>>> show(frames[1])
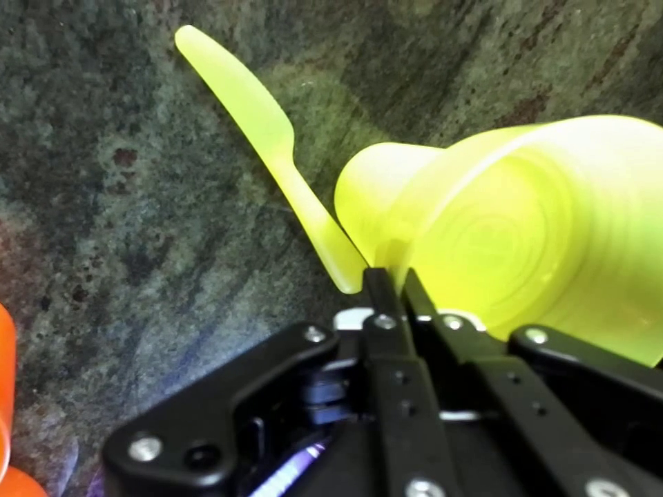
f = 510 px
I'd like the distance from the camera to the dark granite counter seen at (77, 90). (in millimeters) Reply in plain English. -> It's 216 millimetres away.
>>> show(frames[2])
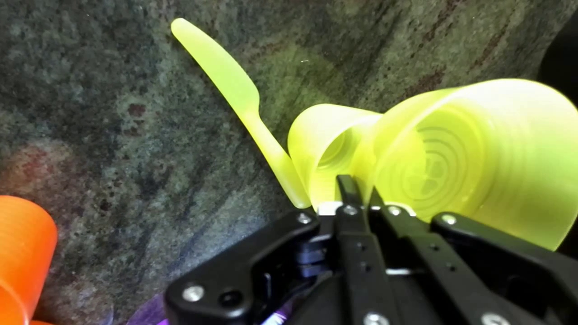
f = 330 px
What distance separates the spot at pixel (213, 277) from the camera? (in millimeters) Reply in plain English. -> The camera is 91 millimetres from the spot at pixel (213, 277).
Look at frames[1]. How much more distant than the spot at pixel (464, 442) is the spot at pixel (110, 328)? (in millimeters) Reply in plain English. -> My estimate is 173 millimetres.
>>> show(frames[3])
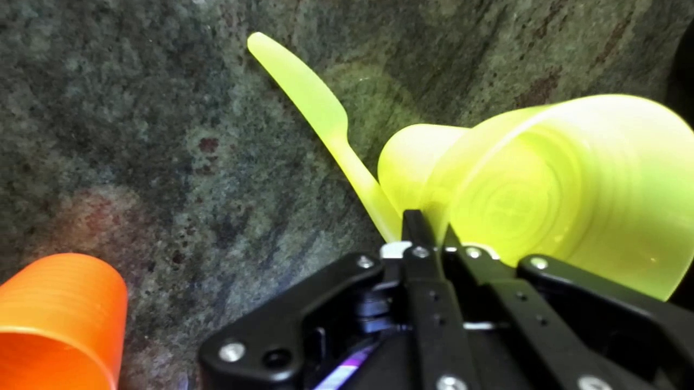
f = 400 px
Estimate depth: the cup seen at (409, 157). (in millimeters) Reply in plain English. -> It's about 228 millimetres away.
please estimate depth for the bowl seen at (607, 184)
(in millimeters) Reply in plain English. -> 176 millimetres from the camera.
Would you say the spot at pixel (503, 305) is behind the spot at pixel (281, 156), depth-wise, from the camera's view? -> No
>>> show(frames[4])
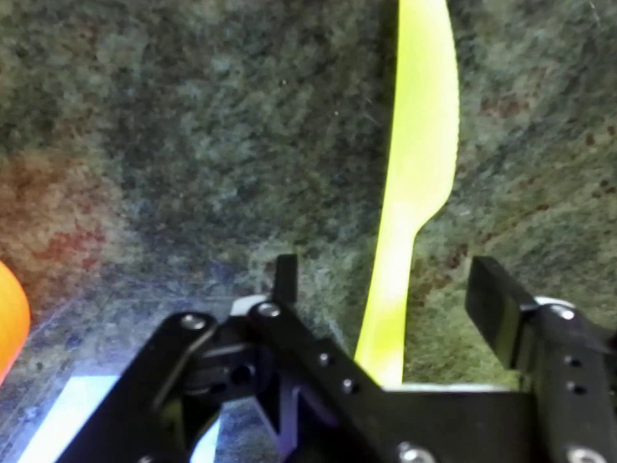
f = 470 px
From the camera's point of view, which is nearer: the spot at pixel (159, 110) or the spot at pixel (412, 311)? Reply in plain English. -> The spot at pixel (159, 110), I think.
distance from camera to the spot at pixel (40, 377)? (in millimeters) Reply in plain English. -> 187 millimetres.
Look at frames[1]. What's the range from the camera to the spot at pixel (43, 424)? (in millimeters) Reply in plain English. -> Depth: 270 millimetres.
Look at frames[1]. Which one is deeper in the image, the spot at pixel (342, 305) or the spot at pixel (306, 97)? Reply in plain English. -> Probably the spot at pixel (342, 305).
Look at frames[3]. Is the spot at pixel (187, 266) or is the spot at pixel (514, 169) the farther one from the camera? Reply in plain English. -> The spot at pixel (187, 266), by depth.
